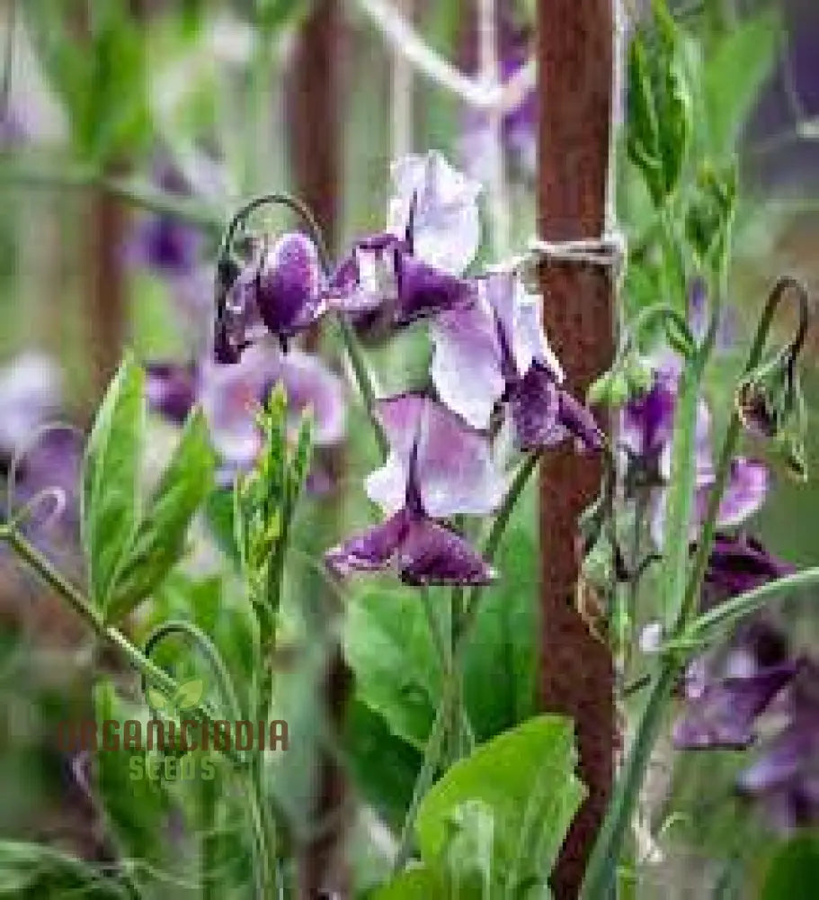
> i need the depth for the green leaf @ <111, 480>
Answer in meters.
0.800 meters
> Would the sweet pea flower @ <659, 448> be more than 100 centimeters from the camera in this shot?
Nope
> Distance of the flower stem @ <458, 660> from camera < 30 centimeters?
Nope
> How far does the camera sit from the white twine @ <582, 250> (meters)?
0.789 meters
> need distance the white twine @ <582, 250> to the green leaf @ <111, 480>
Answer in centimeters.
11.8 centimeters
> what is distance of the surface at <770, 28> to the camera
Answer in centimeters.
100.9 centimeters
